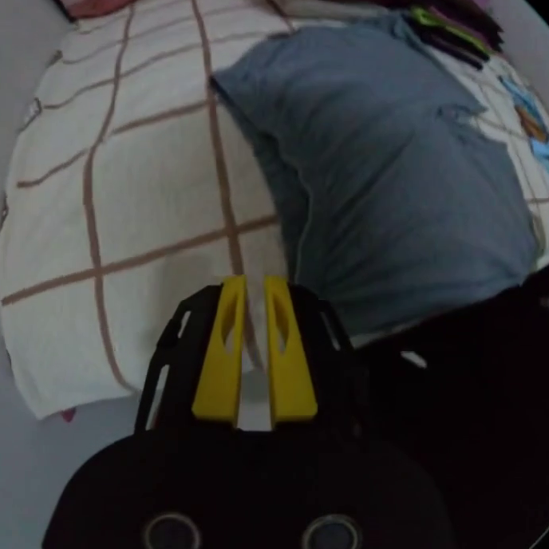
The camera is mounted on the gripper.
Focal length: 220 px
distance from the spot at pixel (432, 280) to the spot at pixel (107, 273), in millimetres? No need to be exact. Just the number.
513
Can you estimate how far the spot at pixel (339, 298) is from the spot at pixel (327, 159), in millimetres? No need to be exact. Just the number.
205
Let me know the depth of the spot at pixel (207, 88). Measure in millimetres. No need to be exact. Just the number.
313
